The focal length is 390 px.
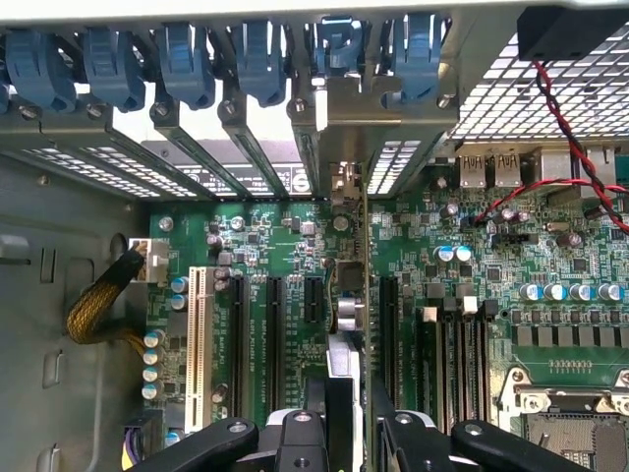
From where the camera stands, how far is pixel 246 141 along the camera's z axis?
12.5 centimetres

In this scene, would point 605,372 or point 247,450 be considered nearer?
point 247,450

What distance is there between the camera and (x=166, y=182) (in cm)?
18.2

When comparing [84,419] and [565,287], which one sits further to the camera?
[565,287]

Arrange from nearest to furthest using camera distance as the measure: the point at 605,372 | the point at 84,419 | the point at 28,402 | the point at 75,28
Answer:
the point at 75,28
the point at 28,402
the point at 84,419
the point at 605,372

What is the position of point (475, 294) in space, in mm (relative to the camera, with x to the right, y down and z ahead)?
(88, 29, 209)

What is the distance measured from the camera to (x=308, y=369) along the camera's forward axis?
212 millimetres

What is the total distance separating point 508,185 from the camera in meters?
0.199

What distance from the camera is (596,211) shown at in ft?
0.669

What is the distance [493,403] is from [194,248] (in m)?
0.184

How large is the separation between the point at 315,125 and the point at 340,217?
0.108 meters

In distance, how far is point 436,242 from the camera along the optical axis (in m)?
0.214

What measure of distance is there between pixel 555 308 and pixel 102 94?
227 millimetres

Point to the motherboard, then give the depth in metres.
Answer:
(472, 296), 0.193 metres

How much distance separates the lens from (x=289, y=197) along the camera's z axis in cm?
21.6

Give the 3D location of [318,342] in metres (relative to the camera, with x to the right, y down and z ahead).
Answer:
(0.003, 0.056, 0.213)

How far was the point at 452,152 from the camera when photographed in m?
0.191

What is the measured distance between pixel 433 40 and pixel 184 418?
8.27 inches

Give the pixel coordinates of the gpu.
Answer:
[364,285]
